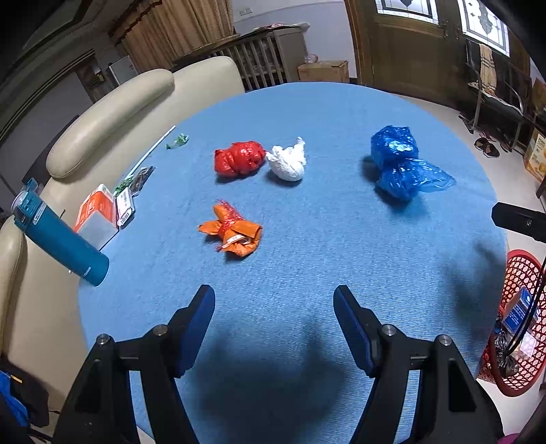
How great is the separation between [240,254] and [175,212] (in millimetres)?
168

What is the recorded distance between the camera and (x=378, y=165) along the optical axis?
0.231 metres

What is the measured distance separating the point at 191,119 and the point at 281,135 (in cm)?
42.5

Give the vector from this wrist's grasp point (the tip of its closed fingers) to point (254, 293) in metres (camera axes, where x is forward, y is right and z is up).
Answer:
(0.077, -0.018, -0.025)

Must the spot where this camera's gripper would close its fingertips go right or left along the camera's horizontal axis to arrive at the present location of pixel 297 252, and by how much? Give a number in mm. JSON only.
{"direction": "right", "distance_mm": 27}

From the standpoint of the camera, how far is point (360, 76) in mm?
1766

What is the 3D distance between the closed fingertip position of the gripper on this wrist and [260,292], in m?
0.080

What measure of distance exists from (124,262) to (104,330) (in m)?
0.123

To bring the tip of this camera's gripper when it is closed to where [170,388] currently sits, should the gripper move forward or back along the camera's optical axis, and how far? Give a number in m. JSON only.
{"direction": "back", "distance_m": 0.085}

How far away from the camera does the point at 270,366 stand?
0.162 metres

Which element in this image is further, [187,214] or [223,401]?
[187,214]

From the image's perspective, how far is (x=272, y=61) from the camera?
153.4cm

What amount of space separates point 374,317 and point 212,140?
0.472 meters

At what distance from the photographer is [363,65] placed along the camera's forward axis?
1638mm

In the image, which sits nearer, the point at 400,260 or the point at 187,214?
the point at 400,260

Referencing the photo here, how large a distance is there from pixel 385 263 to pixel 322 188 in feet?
0.418

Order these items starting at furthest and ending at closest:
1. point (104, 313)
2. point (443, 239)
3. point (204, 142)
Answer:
point (204, 142) > point (104, 313) > point (443, 239)

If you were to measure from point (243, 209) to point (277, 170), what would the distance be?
0.069 m

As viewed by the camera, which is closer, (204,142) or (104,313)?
(104,313)

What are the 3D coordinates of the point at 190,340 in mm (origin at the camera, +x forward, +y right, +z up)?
(76, -35, -45)

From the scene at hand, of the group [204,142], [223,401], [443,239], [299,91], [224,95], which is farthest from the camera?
[224,95]

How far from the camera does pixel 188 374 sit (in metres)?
0.169

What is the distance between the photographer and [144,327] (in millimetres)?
211

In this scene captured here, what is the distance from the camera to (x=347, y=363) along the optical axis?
0.482ft

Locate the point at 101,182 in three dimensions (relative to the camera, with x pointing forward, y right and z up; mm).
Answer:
(472, -524, 159)

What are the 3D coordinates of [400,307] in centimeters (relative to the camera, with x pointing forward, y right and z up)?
(16.0, 11.8, -6.8)

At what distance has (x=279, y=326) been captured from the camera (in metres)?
0.182
